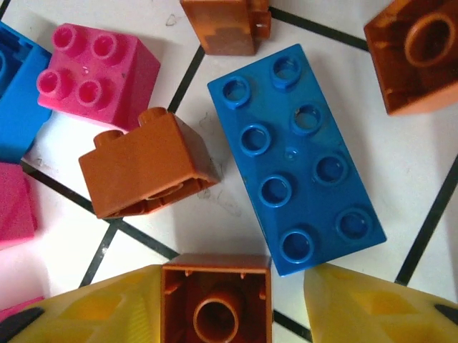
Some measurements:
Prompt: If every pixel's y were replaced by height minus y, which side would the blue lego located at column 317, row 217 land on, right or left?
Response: Right.

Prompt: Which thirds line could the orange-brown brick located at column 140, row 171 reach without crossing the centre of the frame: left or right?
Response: Left.

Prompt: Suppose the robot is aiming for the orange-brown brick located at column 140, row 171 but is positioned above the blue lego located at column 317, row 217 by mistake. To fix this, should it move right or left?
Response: Left.

